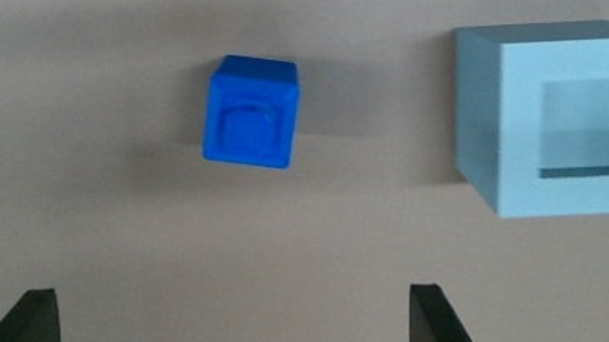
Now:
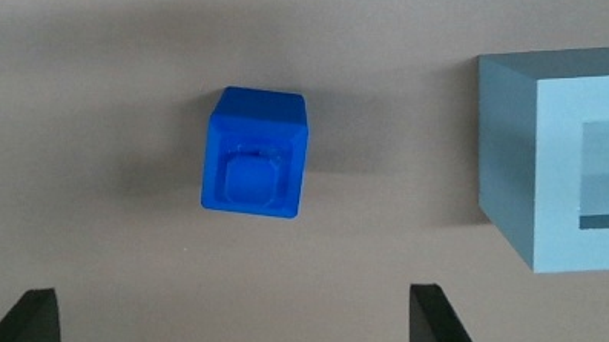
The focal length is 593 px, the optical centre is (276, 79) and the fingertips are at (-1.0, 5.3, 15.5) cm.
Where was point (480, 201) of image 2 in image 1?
[457, 161]
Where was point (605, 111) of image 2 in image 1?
[562, 72]
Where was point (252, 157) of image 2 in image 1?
[249, 111]
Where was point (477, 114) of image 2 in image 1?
[455, 81]
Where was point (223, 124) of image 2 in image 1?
[222, 83]
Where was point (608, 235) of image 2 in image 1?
[565, 184]
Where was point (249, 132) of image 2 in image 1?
[246, 90]
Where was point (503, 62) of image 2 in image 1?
[477, 32]
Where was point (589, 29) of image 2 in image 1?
[557, 5]
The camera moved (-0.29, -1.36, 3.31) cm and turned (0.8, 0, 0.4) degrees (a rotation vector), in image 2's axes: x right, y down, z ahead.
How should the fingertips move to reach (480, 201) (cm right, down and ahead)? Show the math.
Match in image 1: (457, 161)
Lens distortion: small
With the camera's turn undone = (457, 161) rotated by (-0.8, 0, -0.4) degrees = (458, 168)
Disparity in y = 168 - 201 = -33 px
Pixels from centre = 168 - 79 = 89 px
Depth = (focal length * move down - pixels from centre * move ahead) / disparity = (593 * (-1.36) - 89 * 3.31) / (-33) = (-806.48 - 294.59) / (-33) = -1101.07 / (-33) = 33.4 cm
Right of the camera = (x - centre x) * depth / focal length = (480 - 276) * 33.4 / 593 = 11.5 cm
Down from the camera = (y - centre y) * depth / focal length = (201 - 79) * 33.4 / 593 = 6.9 cm
Offset = (right, down, depth) - fingertips = (11.5, 6.9, 33.4) - (-1.0, 5.3, 15.5) = (12.5, 1.6, 17.9) cm
If I closed now, would that point be between the fingertips? no
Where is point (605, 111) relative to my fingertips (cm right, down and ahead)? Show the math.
Match in image 1: (562, 72)
Lens distortion: small
With the camera's turn undone = (562, 72) rotated by (-0.8, 0, -0.4) degrees = (562, 78)
Disparity in x = 562 - 605 = -43 px
Pixels from centre = 562 - 276 = 286 px
Depth = (focal length * move right - pixels from centre * move ahead) / disparity = (593 * (-0.29) - 286 * 3.31) / (-43) = (-171.97 - 946.66) / (-43) = -1118.63 / (-43) = 26.0 cm
Right of the camera = (x - centre x) * depth / focal length = (605 - 276) * 26.0 / 593 = 14.4 cm
Down from the camera = (y - centre y) * depth / focal length = (111 - 79) * 26.0 / 593 = 1.4 cm
Offset = (right, down, depth) - fingertips = (14.4, 1.4, 26.0) - (-1.0, 5.3, 15.5) = (15.4, -3.9, 10.5) cm
If I closed now, would that point be between the fingertips? no
